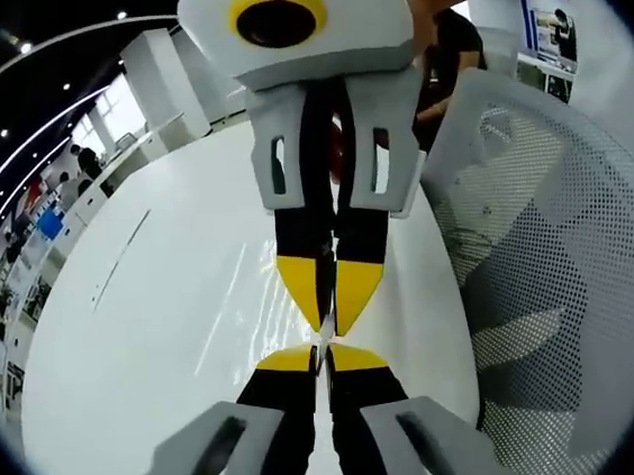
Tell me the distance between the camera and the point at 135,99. ~2927 mm.
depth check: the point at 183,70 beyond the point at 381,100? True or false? True.
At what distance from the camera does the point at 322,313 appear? ~123 mm.
